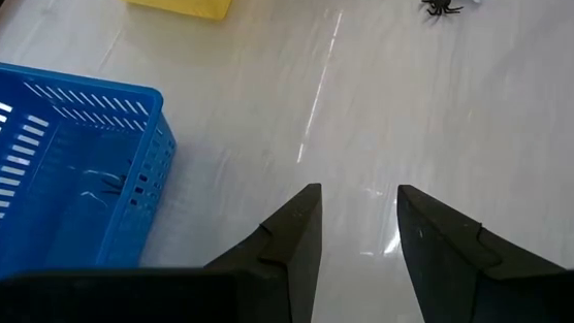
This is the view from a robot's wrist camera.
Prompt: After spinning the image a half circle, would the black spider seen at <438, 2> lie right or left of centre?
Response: left

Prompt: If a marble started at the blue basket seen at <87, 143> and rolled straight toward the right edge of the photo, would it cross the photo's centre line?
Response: yes

